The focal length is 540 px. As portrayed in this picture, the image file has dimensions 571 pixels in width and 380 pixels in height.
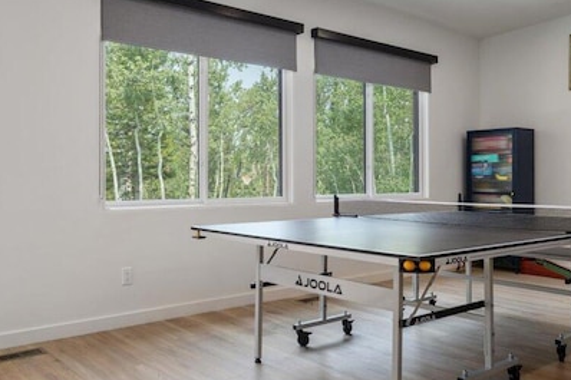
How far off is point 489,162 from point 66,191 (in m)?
5.12

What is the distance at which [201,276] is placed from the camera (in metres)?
4.31

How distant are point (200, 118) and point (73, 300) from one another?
176cm

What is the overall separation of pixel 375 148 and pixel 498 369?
11.4ft

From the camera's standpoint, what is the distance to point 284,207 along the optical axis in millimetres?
4938

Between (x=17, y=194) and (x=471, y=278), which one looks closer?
(x=17, y=194)

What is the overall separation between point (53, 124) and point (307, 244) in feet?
6.77

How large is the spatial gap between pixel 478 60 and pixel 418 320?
5.50 metres

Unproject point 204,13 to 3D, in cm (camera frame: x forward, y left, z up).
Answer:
(425, 64, 139)

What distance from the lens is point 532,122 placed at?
6.79 metres

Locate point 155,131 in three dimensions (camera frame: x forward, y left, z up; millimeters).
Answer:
(4178, 1019, 461)

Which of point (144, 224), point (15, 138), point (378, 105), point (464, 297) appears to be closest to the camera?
point (15, 138)

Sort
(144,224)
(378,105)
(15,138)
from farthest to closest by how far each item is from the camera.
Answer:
1. (378,105)
2. (144,224)
3. (15,138)

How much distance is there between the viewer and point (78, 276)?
142 inches

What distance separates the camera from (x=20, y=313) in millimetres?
3334

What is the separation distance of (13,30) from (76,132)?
0.75 meters

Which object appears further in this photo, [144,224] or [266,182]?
[266,182]

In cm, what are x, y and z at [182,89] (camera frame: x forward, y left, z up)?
(436, 84, 82)

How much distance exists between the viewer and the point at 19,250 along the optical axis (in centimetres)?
334

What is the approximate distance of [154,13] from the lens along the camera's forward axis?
13.0ft

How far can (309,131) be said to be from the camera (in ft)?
16.8

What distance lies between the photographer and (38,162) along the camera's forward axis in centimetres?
342

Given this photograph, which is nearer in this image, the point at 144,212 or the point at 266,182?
the point at 144,212
